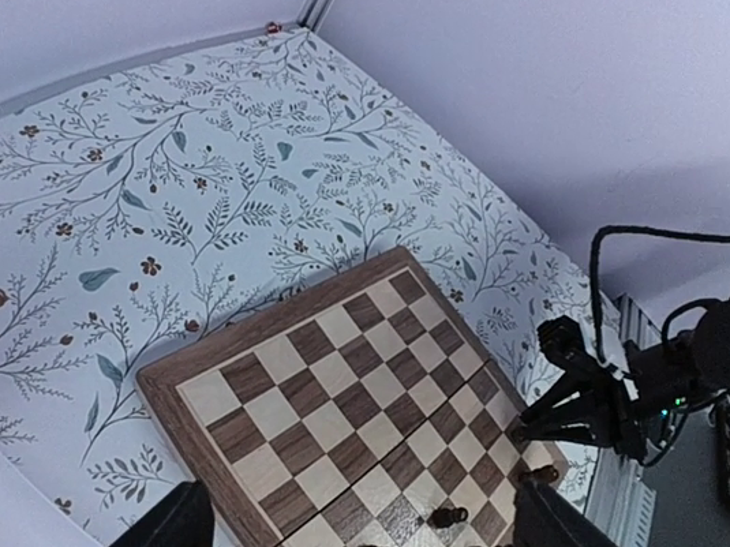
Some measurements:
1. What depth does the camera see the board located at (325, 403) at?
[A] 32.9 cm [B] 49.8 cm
A
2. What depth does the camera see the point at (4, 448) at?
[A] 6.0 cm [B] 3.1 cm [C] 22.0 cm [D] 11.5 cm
C
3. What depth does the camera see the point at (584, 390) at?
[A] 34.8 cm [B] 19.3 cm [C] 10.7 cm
A
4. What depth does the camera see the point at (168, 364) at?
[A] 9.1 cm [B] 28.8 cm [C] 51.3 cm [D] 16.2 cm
B
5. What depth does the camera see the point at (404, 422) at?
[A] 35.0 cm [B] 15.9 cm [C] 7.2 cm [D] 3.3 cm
A
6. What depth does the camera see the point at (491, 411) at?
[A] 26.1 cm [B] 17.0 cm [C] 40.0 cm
C
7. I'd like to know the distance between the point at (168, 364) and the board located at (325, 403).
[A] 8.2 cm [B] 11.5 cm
B
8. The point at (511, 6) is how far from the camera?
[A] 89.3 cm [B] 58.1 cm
B
